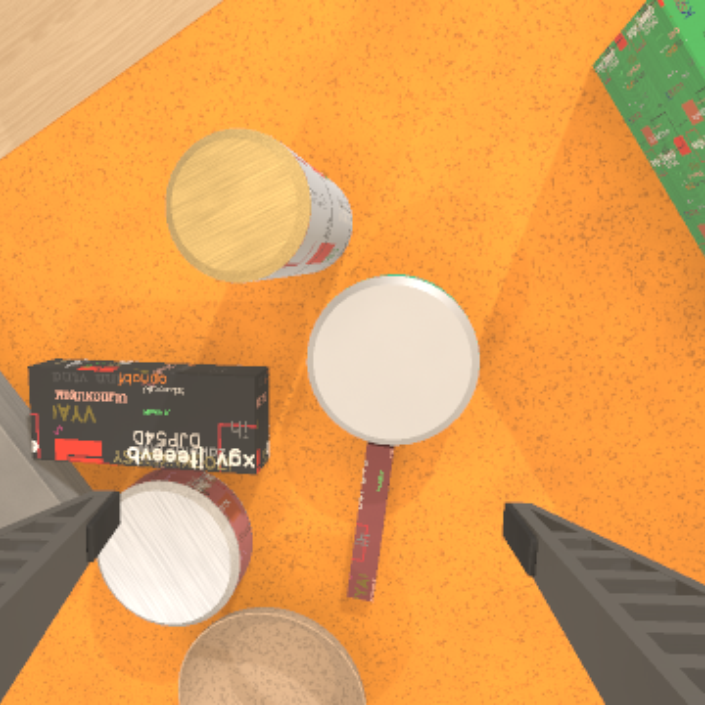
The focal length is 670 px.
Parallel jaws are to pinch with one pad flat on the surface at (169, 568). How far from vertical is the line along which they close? 0°
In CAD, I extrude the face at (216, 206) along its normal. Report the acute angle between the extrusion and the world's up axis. 0°
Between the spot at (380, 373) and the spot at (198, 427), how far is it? 10 cm
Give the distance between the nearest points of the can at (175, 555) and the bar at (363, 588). 6 cm
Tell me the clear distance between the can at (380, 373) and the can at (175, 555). 8 cm
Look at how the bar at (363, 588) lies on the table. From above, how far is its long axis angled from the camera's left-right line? 83°
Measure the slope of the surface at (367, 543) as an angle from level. 0°
